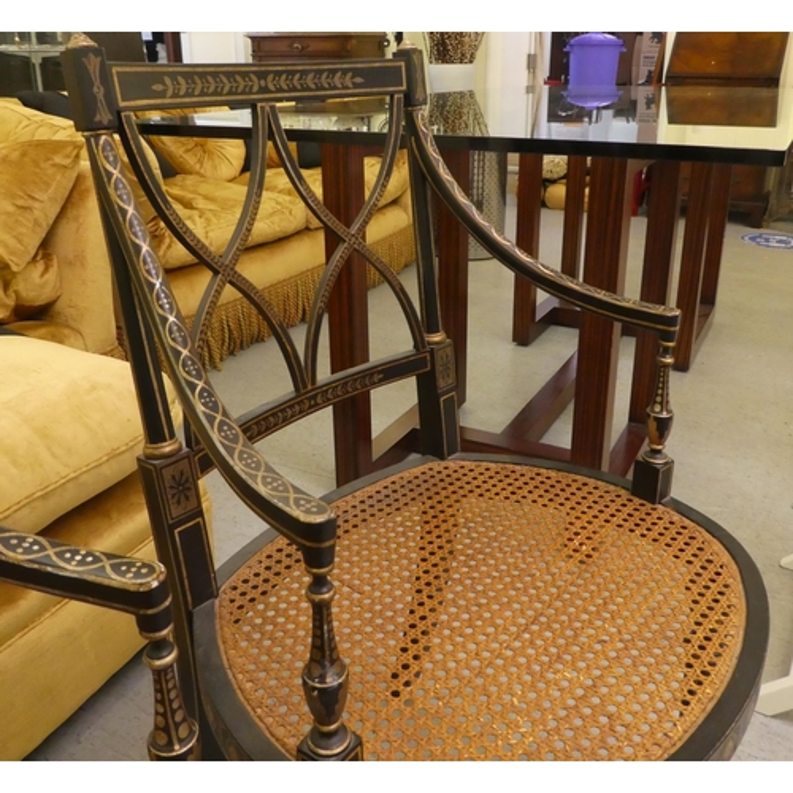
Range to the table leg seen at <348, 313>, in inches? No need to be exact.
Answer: The depth is 99in.
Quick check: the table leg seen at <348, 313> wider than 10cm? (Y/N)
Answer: N
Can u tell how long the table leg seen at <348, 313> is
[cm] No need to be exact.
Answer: It comes to about 66cm.
